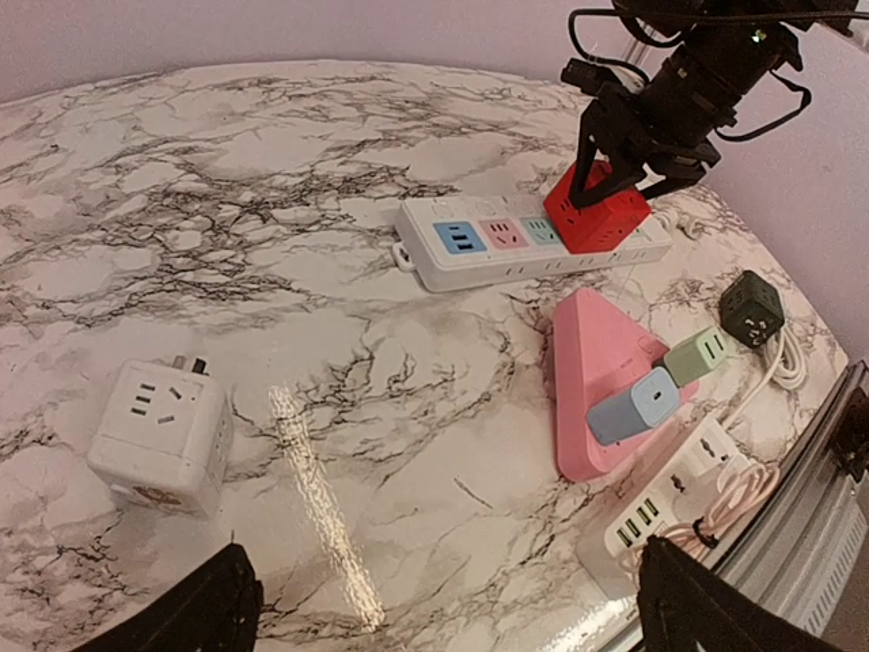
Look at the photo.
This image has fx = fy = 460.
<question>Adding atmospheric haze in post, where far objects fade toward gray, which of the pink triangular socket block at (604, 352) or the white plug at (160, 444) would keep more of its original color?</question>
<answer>The white plug</answer>
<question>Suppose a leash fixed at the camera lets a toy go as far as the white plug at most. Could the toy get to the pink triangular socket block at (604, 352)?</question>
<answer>No</answer>
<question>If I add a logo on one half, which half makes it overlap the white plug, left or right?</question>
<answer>Left</answer>
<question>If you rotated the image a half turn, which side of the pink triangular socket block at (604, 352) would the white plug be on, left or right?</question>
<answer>Right</answer>
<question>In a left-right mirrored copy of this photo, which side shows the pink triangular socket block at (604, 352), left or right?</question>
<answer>Left</answer>
